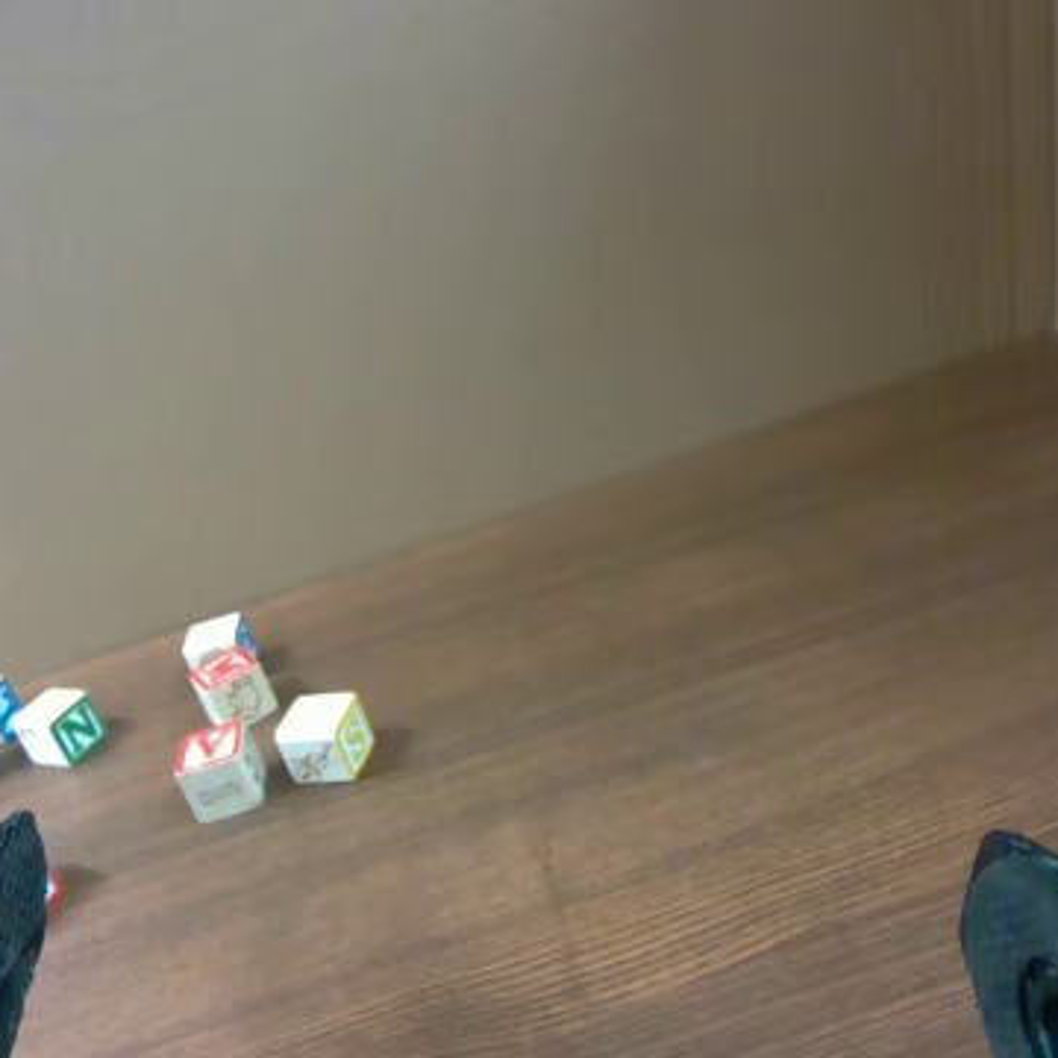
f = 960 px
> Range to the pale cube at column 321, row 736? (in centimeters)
roughly 42.3 centimeters
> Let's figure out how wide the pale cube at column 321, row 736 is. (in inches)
roughly 1.7 inches
